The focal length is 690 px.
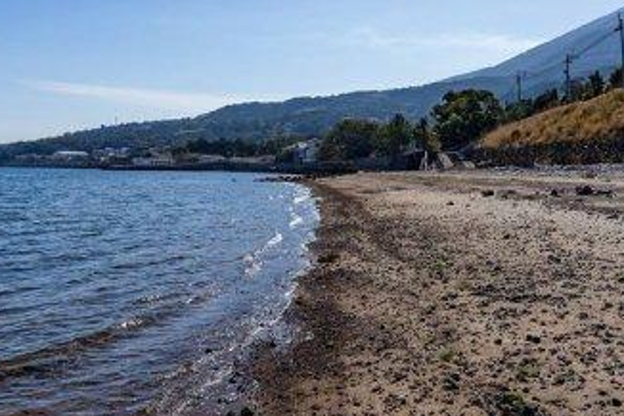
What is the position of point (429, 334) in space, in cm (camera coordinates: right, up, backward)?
(189, -202, -1102)

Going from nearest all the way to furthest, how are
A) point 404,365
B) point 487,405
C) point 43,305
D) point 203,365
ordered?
point 487,405
point 404,365
point 203,365
point 43,305

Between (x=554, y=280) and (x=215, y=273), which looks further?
(x=215, y=273)

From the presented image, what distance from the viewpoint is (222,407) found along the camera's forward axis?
9.50m

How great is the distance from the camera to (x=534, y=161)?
5898 cm

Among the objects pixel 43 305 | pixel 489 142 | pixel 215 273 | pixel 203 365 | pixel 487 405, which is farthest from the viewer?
pixel 489 142

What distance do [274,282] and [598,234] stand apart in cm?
878

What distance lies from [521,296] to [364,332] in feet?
9.55

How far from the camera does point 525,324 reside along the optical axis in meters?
10.5

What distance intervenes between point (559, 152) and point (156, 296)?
144ft

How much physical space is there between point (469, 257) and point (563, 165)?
38.2 metres

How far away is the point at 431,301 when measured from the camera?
1324 cm

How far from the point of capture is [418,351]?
1020 cm

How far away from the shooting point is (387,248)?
21917mm

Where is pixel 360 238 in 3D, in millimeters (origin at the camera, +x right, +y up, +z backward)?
(1863, -1152, -26021)

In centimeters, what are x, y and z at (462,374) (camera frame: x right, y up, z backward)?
(193, -213, -881)

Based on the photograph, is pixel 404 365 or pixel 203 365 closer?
pixel 404 365

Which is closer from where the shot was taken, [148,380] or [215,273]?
[148,380]

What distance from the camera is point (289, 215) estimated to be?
46.5 meters

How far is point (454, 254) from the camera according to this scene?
18273mm

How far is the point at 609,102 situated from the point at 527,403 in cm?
5008

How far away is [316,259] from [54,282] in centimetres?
779

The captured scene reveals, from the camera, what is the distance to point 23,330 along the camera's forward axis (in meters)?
14.9
